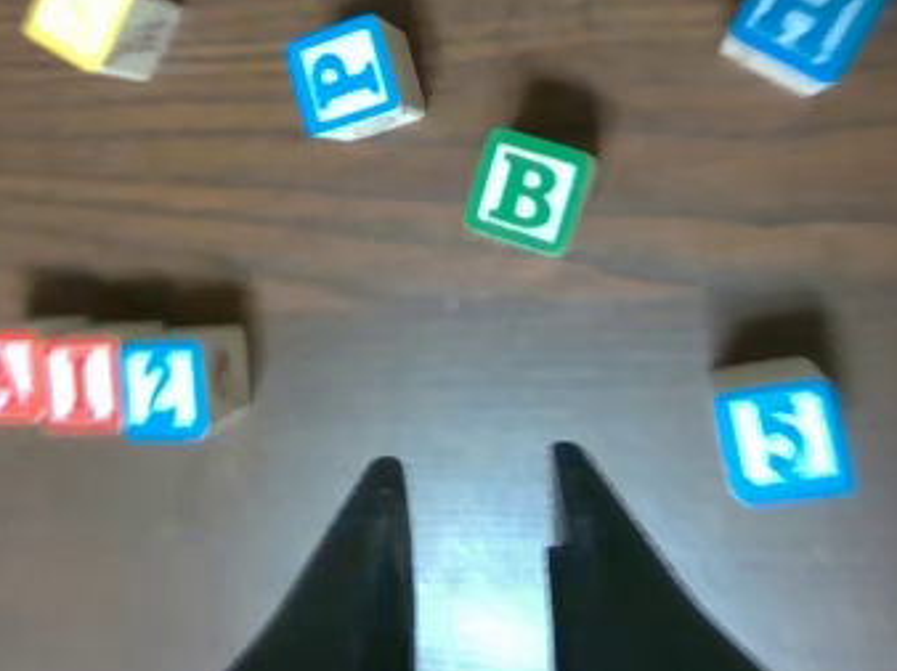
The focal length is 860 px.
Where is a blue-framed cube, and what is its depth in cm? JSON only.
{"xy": [348, 62], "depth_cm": 24.7}
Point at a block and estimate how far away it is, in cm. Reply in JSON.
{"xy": [816, 1], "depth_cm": 21.8}
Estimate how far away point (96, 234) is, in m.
0.304
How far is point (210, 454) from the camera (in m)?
0.297
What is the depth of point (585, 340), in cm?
26.6
